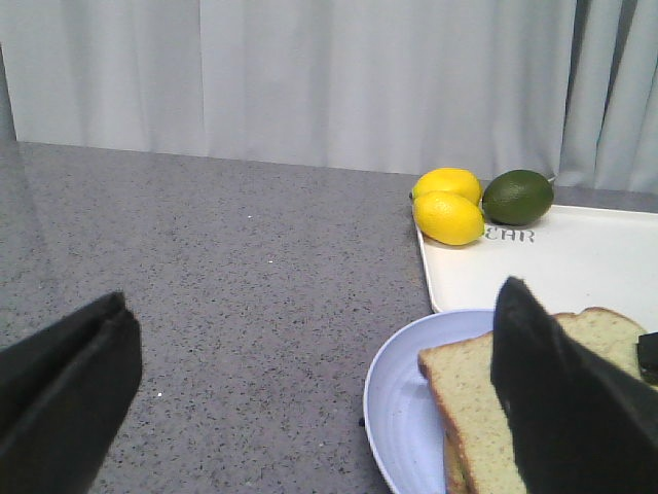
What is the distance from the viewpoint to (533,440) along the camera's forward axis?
0.286 feet

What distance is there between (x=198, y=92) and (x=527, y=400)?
0.693 metres

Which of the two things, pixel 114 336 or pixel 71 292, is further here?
pixel 71 292

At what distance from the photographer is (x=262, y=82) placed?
698 millimetres

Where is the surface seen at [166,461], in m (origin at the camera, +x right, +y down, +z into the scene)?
(-0.101, 0.146, 0.313)

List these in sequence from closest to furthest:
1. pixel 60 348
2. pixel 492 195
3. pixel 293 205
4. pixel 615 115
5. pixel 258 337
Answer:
pixel 60 348 → pixel 258 337 → pixel 492 195 → pixel 293 205 → pixel 615 115

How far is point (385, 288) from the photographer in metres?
0.487

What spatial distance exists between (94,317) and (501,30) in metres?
0.681

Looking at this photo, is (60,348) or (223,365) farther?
(223,365)

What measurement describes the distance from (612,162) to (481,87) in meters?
0.224

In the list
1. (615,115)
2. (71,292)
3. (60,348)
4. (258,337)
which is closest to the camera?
(60,348)

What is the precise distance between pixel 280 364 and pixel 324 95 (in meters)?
0.431

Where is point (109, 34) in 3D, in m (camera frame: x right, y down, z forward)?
(-0.296, -0.255, 0.683)

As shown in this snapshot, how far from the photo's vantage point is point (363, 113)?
28.35 inches

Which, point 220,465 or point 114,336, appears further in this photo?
point 220,465

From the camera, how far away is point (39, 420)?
67 mm

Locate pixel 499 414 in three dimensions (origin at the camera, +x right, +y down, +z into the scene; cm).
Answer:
(10.4, 11.7, 31.2)

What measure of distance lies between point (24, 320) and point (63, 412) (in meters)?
0.411

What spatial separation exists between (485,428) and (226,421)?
0.168 m

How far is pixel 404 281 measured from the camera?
1.637 feet

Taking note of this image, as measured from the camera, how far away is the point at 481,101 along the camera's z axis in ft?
2.297

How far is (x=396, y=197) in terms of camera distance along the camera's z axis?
678mm

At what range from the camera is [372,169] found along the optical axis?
75.8cm
